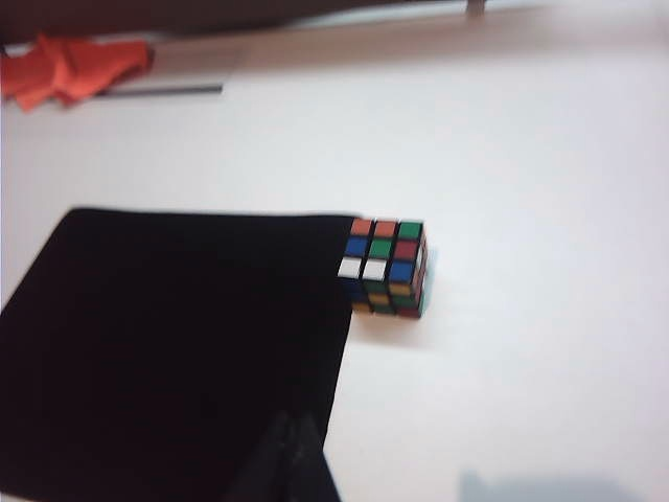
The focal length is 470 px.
distance from point x=364, y=119 to the cube at pixel x=384, y=267? 25.2 centimeters
Could you estimate how far point x=358, y=383 is from the camera? 35.9 centimeters
Checking: how far is point x=580, y=410 from my camera right now? 31.4 centimeters
From the camera, how far is the cube at pixel x=384, y=267? 34.4 centimeters
Can you tell me whether point x=72, y=143 or point x=364, y=119 is closer to the camera? point x=364, y=119
